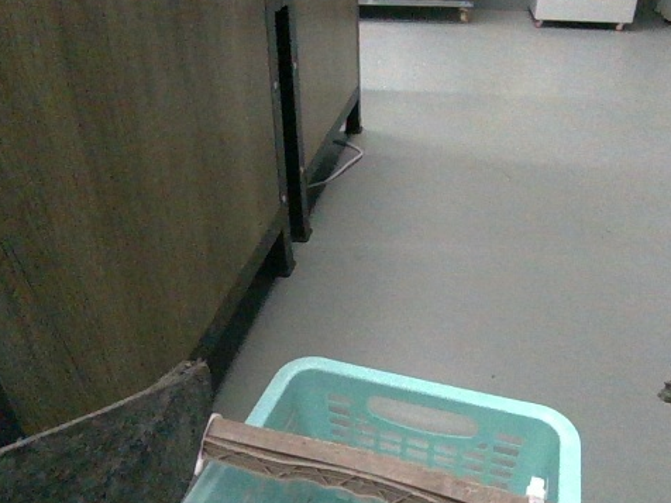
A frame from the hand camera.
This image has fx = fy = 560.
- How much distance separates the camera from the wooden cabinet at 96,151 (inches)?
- ~18.0 inches
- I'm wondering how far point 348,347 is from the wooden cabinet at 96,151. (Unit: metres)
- ~0.479 metres
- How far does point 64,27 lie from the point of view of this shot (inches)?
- ~16.1 inches
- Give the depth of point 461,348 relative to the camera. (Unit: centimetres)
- ~81.1 centimetres
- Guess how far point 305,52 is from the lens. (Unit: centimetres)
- ~101.6 centimetres
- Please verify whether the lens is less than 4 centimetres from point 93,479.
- nope
